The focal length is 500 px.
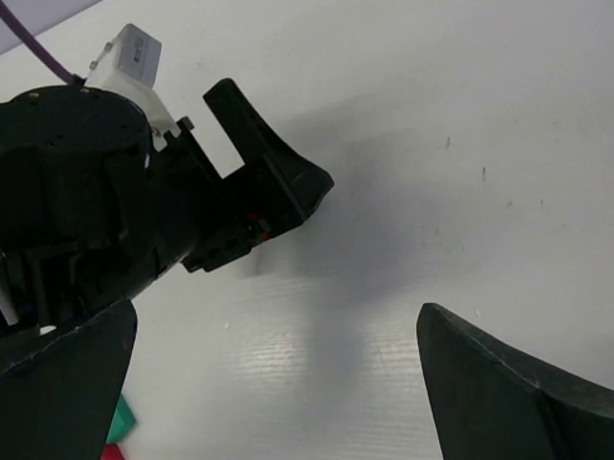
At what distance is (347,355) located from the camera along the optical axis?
370 mm

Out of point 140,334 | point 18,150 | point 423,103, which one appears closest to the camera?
point 18,150

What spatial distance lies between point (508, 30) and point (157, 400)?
0.422 m

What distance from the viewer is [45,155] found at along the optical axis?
187 millimetres

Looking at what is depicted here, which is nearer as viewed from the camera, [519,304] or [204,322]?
[519,304]

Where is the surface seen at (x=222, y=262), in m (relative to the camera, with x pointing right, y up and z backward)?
(-0.058, -0.022, -0.334)

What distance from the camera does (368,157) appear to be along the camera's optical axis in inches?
15.71

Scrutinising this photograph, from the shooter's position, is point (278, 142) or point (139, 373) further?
point (139, 373)

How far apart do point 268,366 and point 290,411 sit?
0.131 feet

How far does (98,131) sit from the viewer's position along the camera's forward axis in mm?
205

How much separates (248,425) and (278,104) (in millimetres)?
279

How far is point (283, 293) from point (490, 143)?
0.639 feet

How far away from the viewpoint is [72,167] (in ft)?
0.640

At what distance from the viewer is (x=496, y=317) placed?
1.081ft

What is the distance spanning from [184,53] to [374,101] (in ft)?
0.766

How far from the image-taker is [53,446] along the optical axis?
0.098 metres

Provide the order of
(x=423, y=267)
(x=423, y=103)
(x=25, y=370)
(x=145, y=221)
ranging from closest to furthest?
(x=25, y=370), (x=145, y=221), (x=423, y=267), (x=423, y=103)

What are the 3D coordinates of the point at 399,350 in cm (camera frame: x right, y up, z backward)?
(6.6, -8.6, -35.3)

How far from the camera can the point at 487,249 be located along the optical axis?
342mm

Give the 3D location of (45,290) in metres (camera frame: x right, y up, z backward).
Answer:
(-0.119, -0.028, -0.220)

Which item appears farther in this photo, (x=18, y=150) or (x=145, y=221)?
(x=145, y=221)

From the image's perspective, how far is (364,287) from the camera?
0.377 m

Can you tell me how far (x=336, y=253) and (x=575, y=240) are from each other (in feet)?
0.547
